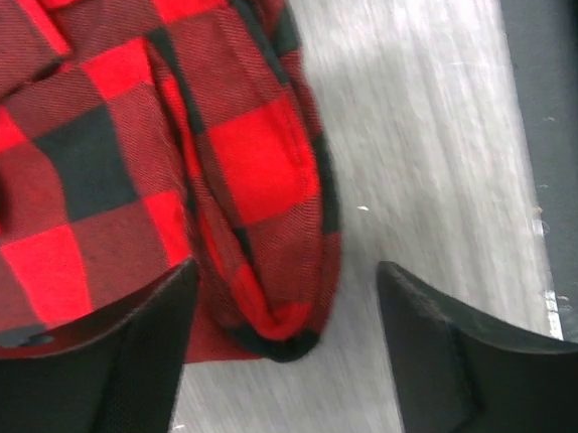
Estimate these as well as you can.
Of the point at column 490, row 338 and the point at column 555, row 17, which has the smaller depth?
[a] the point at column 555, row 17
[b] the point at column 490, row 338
b
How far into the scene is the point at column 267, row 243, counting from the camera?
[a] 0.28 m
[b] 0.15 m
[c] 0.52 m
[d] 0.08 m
b
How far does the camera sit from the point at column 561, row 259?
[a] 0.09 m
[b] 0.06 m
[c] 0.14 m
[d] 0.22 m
c
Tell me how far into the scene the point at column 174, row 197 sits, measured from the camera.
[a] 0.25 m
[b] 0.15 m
b
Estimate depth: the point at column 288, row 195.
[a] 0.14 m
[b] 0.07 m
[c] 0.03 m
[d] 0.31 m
a
